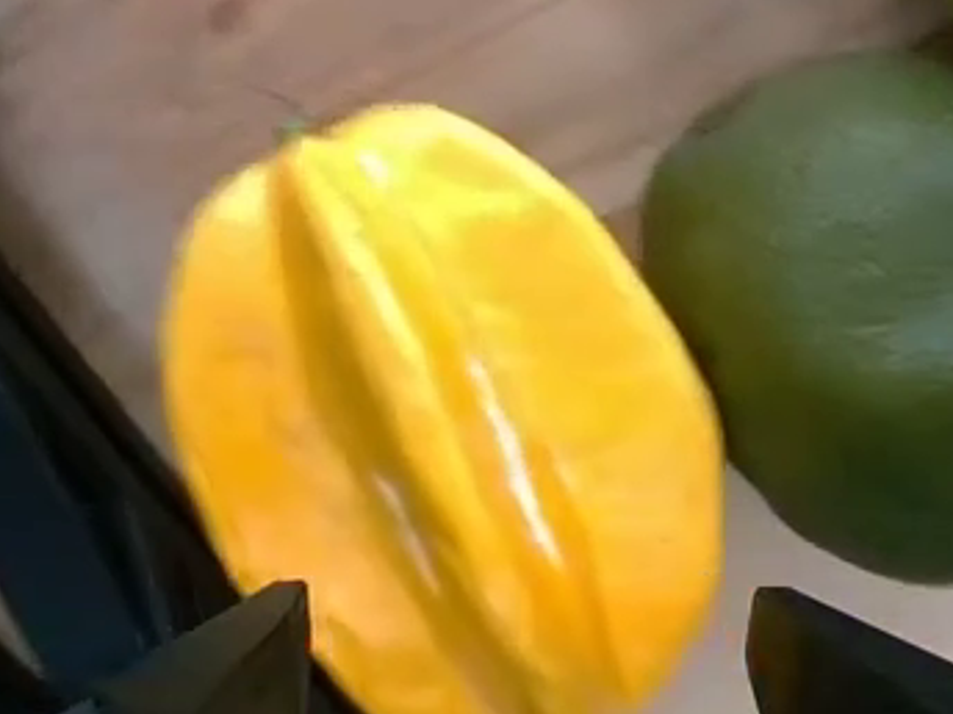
**Question:** Lateral shift needed to align the end effector with the ribbed yellow-orange fruit located at 447,422?
**Answer:** left: 1.3 centimetres

**Question:** What's the approach distance from the fingertips to the ribbed yellow-orange fruit located at 447,422?
**Answer:** 2.2 centimetres

**Question:** In the image, to point at the ribbed yellow-orange fruit located at 447,422, up or down for the end effector?
**Answer:** up

